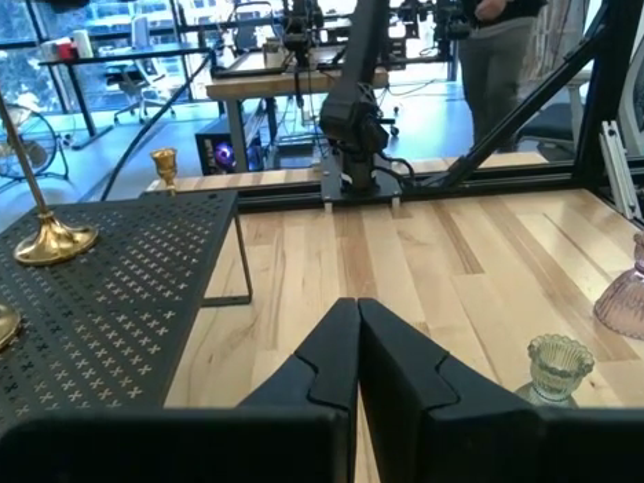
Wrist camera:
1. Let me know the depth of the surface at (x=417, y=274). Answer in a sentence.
The surface at (x=417, y=274) lies at roughly 0.571 meters from the camera.
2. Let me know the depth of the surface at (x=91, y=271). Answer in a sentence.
The surface at (x=91, y=271) lies at roughly 0.351 meters from the camera.
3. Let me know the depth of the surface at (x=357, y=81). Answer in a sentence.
The surface at (x=357, y=81) lies at roughly 0.669 meters from the camera.
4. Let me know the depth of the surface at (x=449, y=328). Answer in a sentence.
The surface at (x=449, y=328) lies at roughly 0.480 meters from the camera.
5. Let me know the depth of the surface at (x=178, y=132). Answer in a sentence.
The surface at (x=178, y=132) lies at roughly 4.358 meters from the camera.
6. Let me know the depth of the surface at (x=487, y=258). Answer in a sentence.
The surface at (x=487, y=258) lies at roughly 0.595 meters from the camera.
